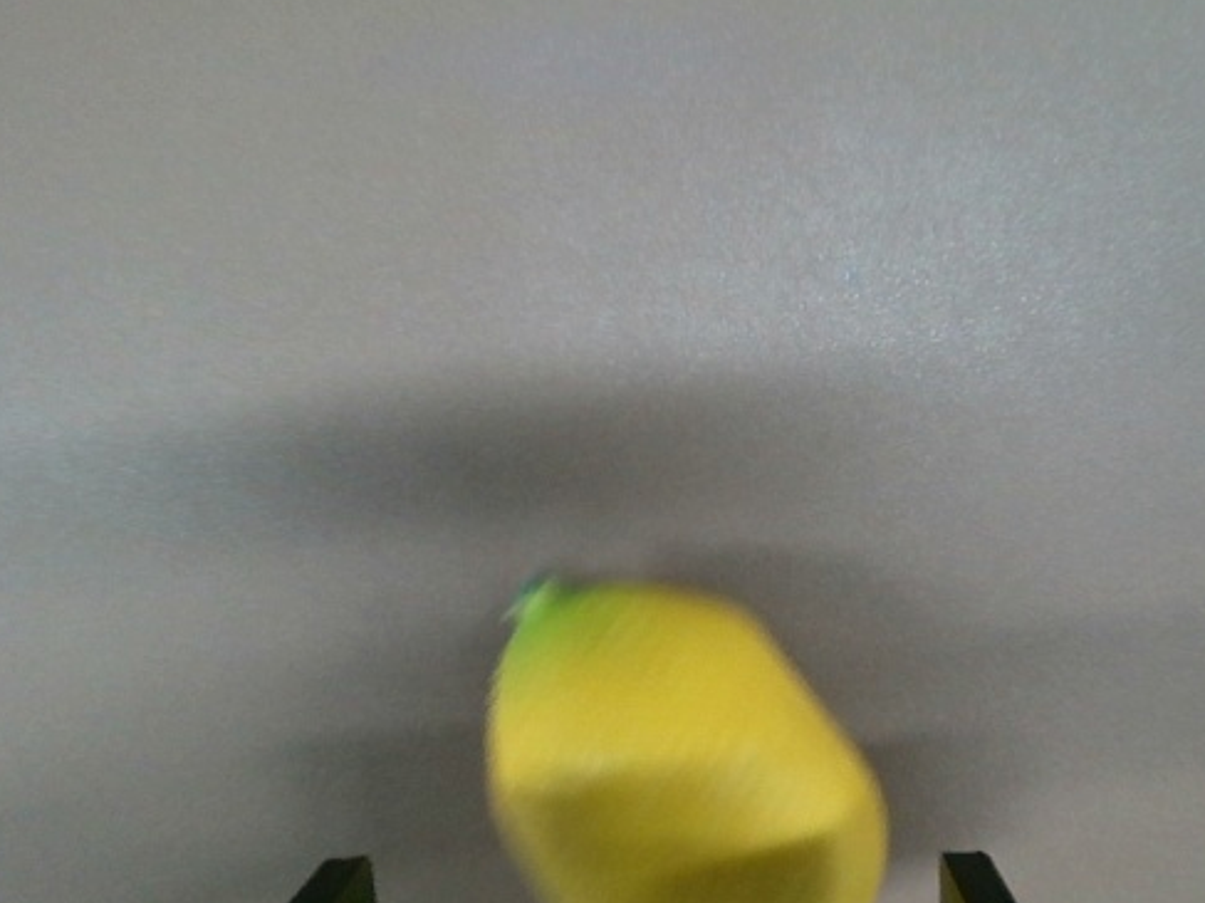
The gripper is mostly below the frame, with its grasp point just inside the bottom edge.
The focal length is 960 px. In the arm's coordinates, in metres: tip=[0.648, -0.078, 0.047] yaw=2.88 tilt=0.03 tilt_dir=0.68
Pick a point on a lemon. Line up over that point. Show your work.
Lemon: at (694, 822)
Spot straight below the gripper: (660, 867)
Offset right in the picture ≈ 0.006 m
Offset up in the picture ≈ 0.013 m
Picture right, in the arm's axes = (cos(yaw), sin(yaw)) = (cos(2.88), sin(2.88)) = (-0.966, 0.259)
Picture up, in the arm's axes = (-sin(yaw), cos(yaw)) = (-0.259, -0.966)
Move = offset right × picture right + offset up × picture up = 0.006 × (-0.966, 0.259) + 0.013 × (-0.259, -0.966) = (-0.009, -0.011) m
Target = tip + move = (0.648, -0.078) + (-0.009, -0.011) = (0.639, -0.089) m
Distance to move = √((-0.009)² + (-0.011)²) = 0.014 m
Lined up to begin with (within 0.02 m)? 0.014 < 0.02, so yes
